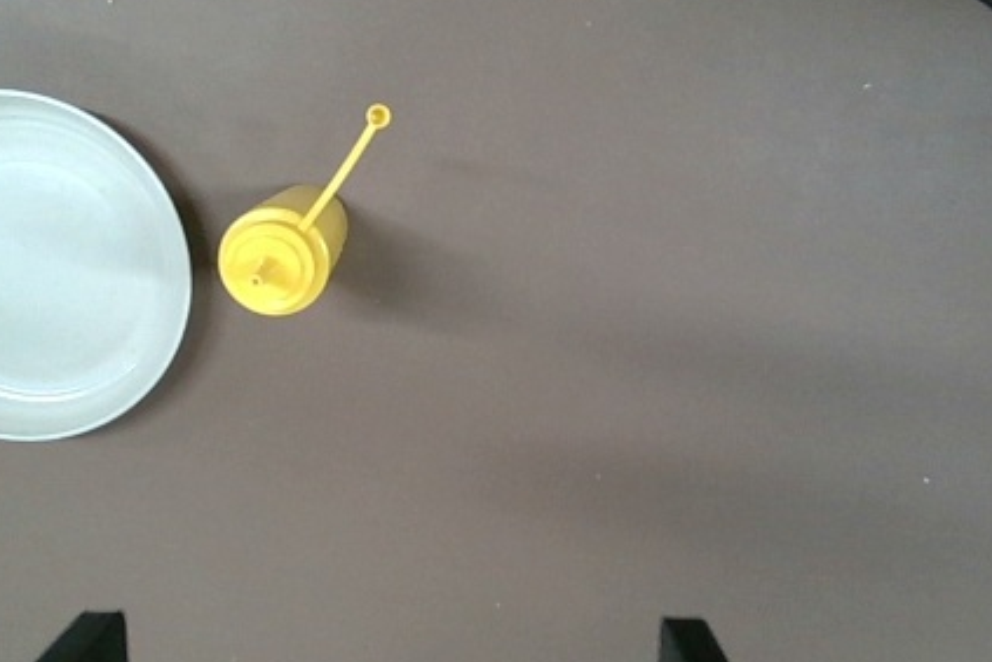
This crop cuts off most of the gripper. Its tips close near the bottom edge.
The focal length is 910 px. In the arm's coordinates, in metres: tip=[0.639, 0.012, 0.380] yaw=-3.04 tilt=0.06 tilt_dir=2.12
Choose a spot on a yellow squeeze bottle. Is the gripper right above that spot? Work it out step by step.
Yellow squeeze bottle: pixel (280, 250)
Going straight down, the gripper lands at: (418, 298)
Offset right in the image ≈ -0.056 m
Offset up in the image ≈ 0.047 m
Image right, in the arm's axes = (cos(yaw), sin(yaw)) = (cos(-3.04), sin(-3.04)) = (-0.995, -0.101)
Image up, in the arm's axes = (-sin(yaw), cos(yaw)) = (0.101, -0.995)
Move = offset right × image right + offset up × image up = -0.056 × (-0.995, -0.101) + 0.047 × (0.101, -0.995) = (0.060, -0.041) m
New position = tip + move = (0.639, 0.012) + (0.060, -0.041) = (0.699, -0.029) m
Distance to move = √(0.060² + (-0.041)²) = 0.073 m
Lined up (within 0.02 m)? 0.073 ≥ 0.02, so no
